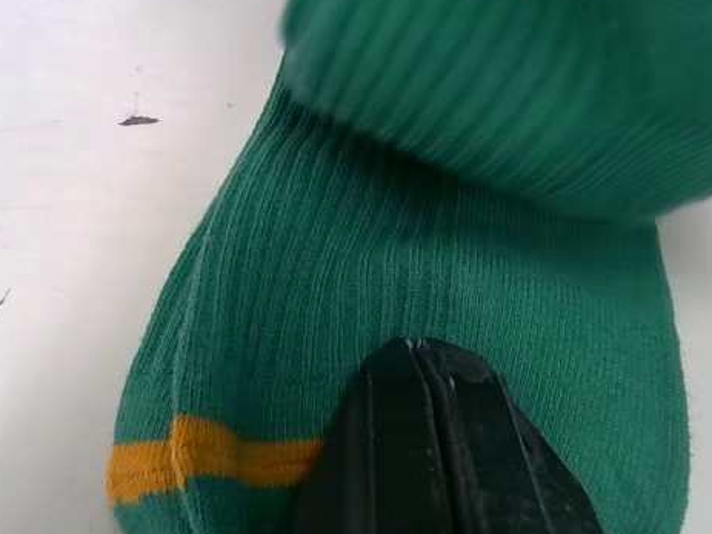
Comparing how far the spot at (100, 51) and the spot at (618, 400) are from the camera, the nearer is the spot at (618, 400).
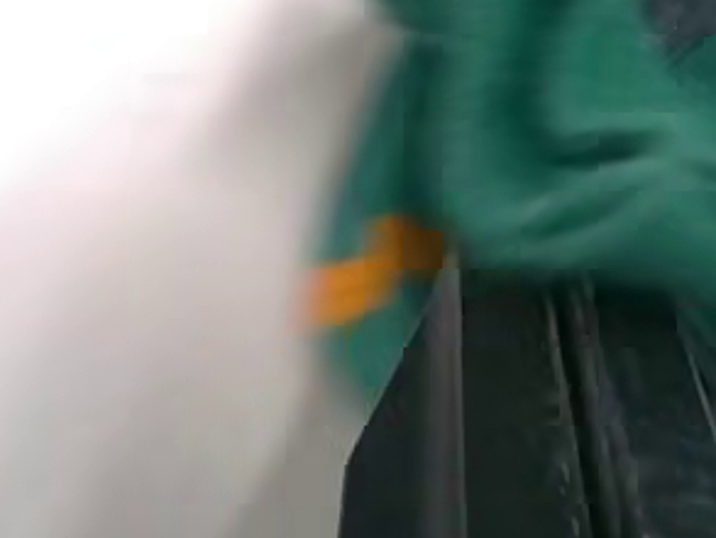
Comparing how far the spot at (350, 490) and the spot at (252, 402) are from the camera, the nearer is the spot at (350, 490).
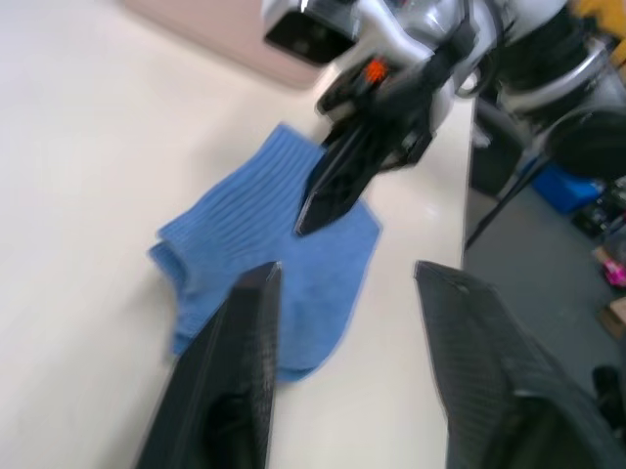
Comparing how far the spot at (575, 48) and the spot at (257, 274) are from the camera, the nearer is the spot at (257, 274).
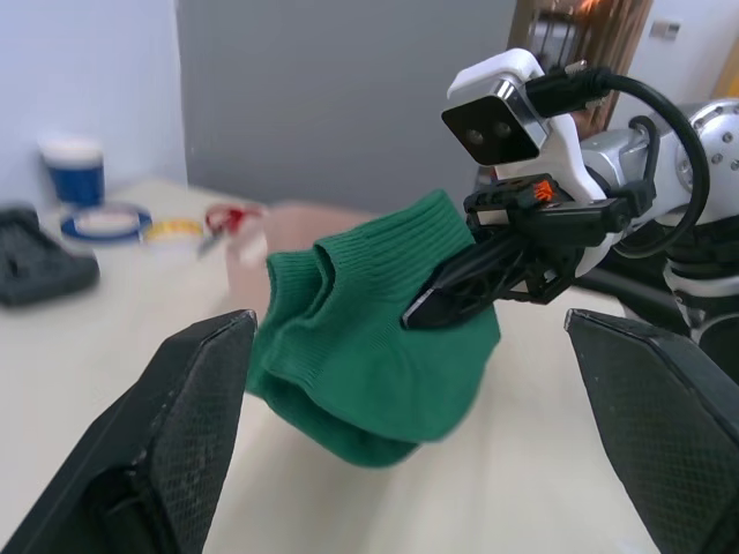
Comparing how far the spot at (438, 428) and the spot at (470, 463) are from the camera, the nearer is the spot at (438, 428).
